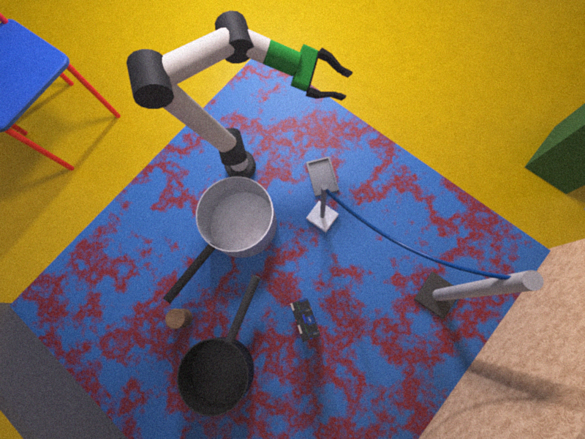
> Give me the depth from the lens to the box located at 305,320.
around 0.768m
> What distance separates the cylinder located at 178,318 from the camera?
around 0.906m
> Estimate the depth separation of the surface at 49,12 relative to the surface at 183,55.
around 1.579m
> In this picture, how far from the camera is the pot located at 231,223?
around 1.023m
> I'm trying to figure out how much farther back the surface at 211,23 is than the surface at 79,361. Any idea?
around 1.172m
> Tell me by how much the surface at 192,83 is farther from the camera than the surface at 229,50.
around 1.310m
